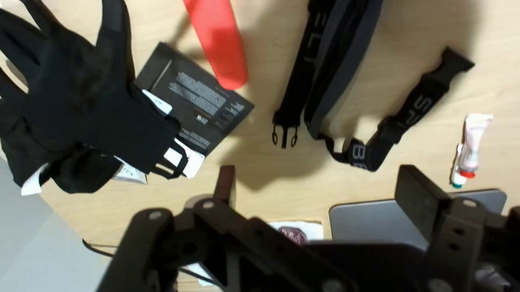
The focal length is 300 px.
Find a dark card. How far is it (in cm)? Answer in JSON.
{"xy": [199, 97], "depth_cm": 35.4}
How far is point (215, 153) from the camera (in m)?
0.410
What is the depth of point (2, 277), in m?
1.084
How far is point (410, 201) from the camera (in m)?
0.146
